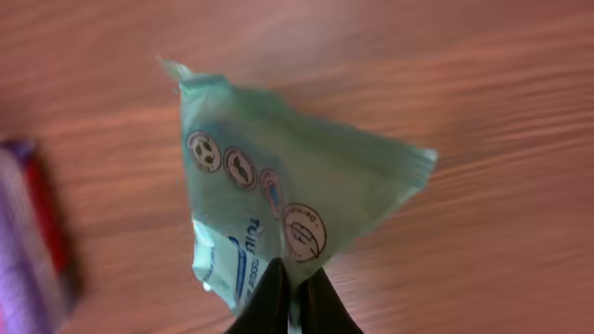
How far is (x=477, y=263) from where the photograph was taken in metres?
0.231

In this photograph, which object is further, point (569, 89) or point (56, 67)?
point (569, 89)

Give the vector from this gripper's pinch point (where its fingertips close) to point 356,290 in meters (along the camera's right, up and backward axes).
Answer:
(0.048, -0.062, -0.136)

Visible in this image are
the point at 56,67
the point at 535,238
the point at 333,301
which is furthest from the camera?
the point at 535,238

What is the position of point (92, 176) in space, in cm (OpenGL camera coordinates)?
(-13.6, -0.8, -20.1)

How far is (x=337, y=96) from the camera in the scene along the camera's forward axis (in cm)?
19.9

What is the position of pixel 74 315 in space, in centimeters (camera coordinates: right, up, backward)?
(-16.4, -11.2, -22.3)

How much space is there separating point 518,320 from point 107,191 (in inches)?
13.09

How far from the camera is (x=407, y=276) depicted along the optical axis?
0.756ft

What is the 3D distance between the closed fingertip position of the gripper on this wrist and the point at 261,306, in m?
0.032

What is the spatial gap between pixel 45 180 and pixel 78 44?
0.092m

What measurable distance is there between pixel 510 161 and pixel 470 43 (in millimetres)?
90

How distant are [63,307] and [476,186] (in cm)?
29.9

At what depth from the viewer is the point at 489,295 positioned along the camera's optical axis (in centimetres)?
23.8

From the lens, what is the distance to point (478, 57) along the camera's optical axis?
0.198 m

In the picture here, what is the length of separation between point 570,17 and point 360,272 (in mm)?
223

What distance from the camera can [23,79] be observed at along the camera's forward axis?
186 mm

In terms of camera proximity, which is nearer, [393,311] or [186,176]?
[186,176]

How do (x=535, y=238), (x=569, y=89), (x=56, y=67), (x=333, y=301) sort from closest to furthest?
(x=333, y=301)
(x=56, y=67)
(x=569, y=89)
(x=535, y=238)

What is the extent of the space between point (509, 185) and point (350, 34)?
0.159m

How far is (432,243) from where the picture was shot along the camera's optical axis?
22.5 cm

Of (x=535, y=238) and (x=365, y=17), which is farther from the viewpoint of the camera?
(x=535, y=238)

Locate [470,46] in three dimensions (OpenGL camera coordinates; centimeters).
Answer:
(11.6, 7.8, -19.6)

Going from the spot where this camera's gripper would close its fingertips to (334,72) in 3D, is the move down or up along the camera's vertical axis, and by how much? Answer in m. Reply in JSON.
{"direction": "up", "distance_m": 0.095}

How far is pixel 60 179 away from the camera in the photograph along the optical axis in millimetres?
201

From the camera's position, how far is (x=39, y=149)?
0.196 m

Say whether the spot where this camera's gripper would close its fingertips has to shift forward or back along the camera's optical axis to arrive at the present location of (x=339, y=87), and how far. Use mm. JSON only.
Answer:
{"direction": "forward", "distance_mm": 103}
